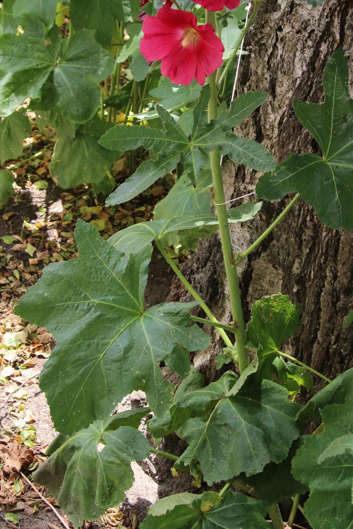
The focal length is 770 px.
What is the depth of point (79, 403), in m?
0.873
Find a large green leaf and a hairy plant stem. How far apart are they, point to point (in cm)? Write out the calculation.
Large green leaf: at (106, 333), depth ≈ 88.1 cm
Hairy plant stem: at (224, 226), depth ≈ 90.7 cm
Gap in the image plane ≈ 18.5 cm
Depth gap = 90.7 - 88.1 = 2.6 cm
Distance = √(gap in the image plane² + depth gap²) = √(18.5² + 2.6²) = 18.7 cm
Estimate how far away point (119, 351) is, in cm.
87.6
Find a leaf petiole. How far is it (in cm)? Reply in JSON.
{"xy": [191, 291], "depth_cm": 96.0}
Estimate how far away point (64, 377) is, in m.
0.871
